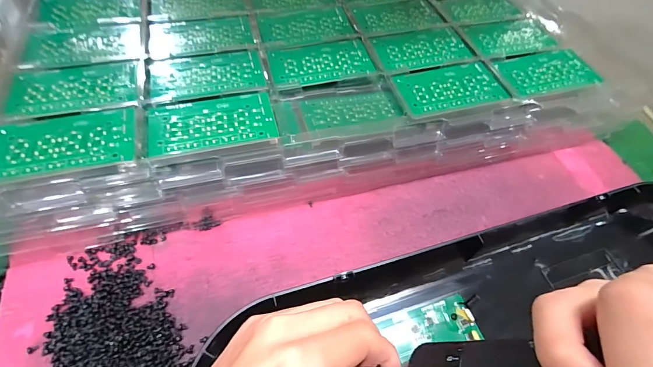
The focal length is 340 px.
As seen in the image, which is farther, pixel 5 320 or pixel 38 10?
pixel 38 10

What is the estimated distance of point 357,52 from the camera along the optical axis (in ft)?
1.229

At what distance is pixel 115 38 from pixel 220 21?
0.111 m

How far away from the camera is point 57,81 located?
1.040 feet

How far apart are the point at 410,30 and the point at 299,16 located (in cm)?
13.3

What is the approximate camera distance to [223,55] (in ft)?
1.182

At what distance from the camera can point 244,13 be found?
1.337 ft

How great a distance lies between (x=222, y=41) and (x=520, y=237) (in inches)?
14.23

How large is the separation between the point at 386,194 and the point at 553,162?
199 millimetres

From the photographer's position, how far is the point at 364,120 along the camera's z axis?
0.336 m

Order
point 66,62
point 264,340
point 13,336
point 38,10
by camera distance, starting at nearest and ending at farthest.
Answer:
1. point 264,340
2. point 13,336
3. point 66,62
4. point 38,10

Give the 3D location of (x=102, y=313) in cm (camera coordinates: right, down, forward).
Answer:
(-17.1, 10.0, 26.3)

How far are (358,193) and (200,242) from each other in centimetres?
15.8

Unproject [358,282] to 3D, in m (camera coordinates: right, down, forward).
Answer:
(0.027, 0.083, 0.289)

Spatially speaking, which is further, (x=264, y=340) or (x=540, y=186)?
(x=540, y=186)

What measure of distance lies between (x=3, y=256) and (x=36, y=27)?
23.6 centimetres

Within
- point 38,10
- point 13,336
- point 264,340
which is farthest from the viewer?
point 38,10

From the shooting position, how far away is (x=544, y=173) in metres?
0.375

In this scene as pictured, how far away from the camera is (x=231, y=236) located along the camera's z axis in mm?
318

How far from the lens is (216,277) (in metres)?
0.295

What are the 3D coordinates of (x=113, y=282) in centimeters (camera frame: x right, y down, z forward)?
(-17.3, 8.1, 28.0)

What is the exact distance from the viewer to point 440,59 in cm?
38.0

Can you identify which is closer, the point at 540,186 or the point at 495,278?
the point at 495,278
